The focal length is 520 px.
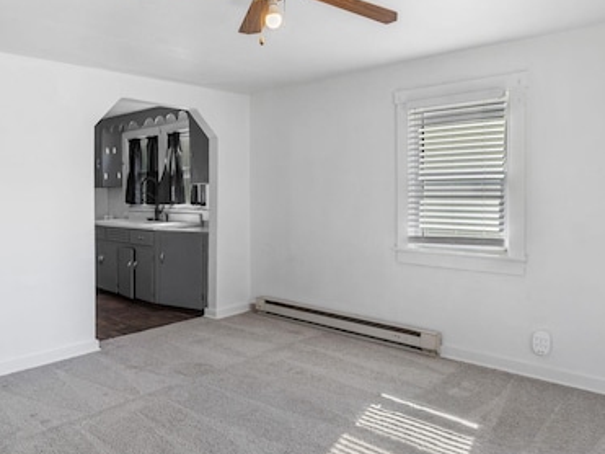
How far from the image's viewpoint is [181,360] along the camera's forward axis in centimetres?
392

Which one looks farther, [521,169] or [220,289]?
[220,289]

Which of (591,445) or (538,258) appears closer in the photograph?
(591,445)

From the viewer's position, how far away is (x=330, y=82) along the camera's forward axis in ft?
15.6

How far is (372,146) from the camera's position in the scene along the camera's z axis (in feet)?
14.8

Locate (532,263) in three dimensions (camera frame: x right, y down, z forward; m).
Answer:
(1.55, 0.24, 3.78)

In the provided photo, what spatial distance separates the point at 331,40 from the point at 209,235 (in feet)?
8.41

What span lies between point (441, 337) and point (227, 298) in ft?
7.00

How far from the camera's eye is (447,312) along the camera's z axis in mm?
4186

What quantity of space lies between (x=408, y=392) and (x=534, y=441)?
0.79 m

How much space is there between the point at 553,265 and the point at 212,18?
2.73 meters

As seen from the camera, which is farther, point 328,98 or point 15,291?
point 328,98

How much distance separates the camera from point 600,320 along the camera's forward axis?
3555mm

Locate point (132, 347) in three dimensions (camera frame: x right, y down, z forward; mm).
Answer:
(-1400, 981, 4210)

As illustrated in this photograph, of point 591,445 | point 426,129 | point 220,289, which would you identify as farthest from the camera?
point 220,289

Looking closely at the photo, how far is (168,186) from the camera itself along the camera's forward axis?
251 inches

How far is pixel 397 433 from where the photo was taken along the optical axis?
2.91 meters

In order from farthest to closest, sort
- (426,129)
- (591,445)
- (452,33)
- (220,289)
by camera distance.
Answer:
(220,289) → (426,129) → (452,33) → (591,445)

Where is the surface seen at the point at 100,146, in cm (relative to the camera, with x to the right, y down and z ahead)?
(-292, -116, 719)

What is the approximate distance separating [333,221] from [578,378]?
2.16 meters

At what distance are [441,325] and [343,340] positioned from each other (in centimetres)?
81

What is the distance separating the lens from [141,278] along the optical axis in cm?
576

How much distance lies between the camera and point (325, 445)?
2.74 metres
